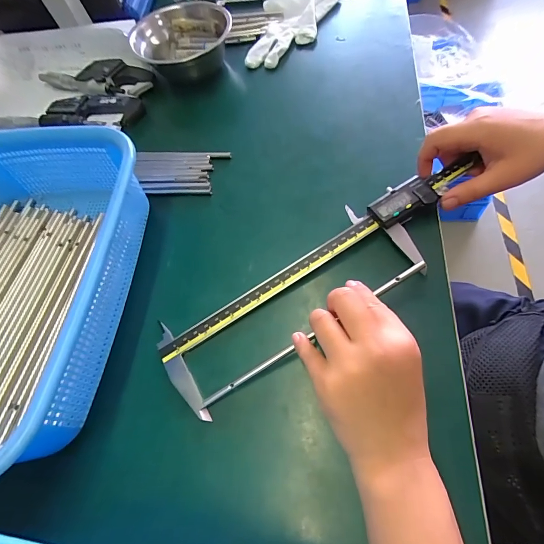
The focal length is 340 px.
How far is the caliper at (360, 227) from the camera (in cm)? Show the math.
Edges: (169, 379), (478, 160)
Physical size ≈ 32.4 cm
Size in the image = sqrt((478 - 169)^2 + (379 - 160)^2) = 379 px
Distance from the camera = focal length * physical size / size in the image = 340 * 32.4 / 379 = 29.1 cm
